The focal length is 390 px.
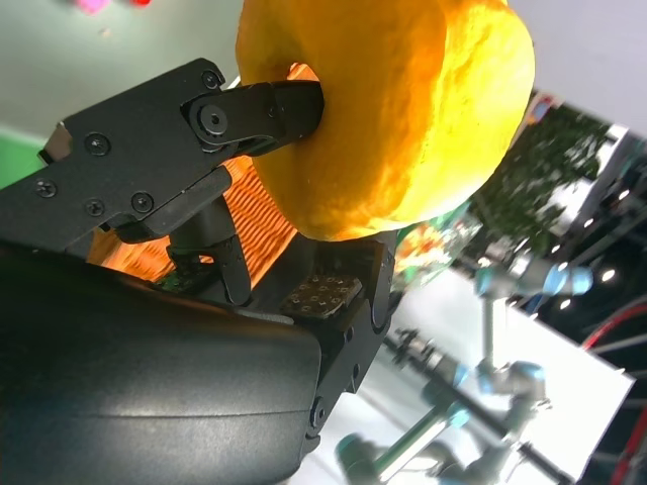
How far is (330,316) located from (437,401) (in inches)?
53.00

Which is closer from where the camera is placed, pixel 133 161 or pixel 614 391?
pixel 133 161

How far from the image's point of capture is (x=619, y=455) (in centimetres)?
408.1

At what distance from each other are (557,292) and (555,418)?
97.7 centimetres

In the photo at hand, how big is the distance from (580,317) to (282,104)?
692.9 centimetres

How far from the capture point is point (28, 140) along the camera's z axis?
236 millimetres

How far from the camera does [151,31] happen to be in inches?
10.47

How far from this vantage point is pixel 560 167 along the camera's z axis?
157.69 inches

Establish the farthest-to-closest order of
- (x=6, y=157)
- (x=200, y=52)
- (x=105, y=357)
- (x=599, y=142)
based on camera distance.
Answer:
(x=599, y=142) > (x=200, y=52) > (x=6, y=157) > (x=105, y=357)

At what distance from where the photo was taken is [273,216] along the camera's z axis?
16.11 inches

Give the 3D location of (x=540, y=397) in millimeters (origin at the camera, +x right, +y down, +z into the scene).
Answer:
(779, 578, 1436)

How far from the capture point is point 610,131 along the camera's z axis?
160.98 inches

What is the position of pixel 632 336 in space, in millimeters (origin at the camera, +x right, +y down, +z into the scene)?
(3972, 1253, 5087)

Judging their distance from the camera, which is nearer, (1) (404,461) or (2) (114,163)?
(2) (114,163)

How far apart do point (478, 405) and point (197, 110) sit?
818mm

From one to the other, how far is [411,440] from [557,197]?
373.7 centimetres

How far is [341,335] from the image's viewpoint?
0.10 m

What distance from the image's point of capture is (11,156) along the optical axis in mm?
233

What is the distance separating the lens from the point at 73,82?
0.24 metres

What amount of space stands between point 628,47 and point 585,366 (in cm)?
149.6

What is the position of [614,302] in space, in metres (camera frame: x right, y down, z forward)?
(4.189, 0.900, 5.711)

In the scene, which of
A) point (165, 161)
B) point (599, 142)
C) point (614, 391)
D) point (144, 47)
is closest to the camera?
point (165, 161)
